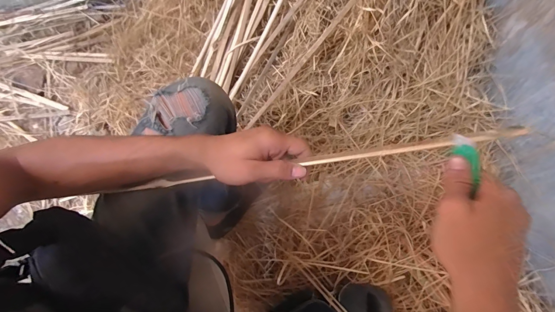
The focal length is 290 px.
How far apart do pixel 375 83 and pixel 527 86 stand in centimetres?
33.6

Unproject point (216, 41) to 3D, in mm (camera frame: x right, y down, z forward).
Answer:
(-162, -307, 762)

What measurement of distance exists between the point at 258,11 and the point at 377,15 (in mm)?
284

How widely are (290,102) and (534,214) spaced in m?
0.652

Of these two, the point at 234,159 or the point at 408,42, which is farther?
the point at 408,42

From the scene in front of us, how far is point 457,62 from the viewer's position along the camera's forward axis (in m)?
0.705

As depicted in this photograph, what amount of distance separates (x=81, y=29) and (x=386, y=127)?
1081mm

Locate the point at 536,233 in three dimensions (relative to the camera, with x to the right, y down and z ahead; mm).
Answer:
(616, 185, 678)

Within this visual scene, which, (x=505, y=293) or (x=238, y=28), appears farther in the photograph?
(x=238, y=28)

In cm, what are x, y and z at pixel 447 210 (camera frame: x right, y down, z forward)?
(15.4, 4.9, 26.0)

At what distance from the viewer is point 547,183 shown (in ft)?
2.114

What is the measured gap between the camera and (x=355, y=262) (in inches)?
29.27

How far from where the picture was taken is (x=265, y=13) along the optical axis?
70.4 centimetres

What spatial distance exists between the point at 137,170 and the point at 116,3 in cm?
95.5

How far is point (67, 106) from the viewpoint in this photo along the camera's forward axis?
3.063ft

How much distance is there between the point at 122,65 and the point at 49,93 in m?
0.279

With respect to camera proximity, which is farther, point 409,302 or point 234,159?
point 409,302

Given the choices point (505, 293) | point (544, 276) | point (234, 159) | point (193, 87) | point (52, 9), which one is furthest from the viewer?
point (52, 9)

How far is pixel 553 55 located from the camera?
0.595 m

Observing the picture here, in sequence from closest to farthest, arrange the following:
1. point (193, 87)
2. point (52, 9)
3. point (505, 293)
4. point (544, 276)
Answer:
point (505, 293), point (193, 87), point (544, 276), point (52, 9)

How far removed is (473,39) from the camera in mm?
696

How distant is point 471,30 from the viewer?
2.272 ft

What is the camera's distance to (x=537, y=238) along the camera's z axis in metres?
0.679
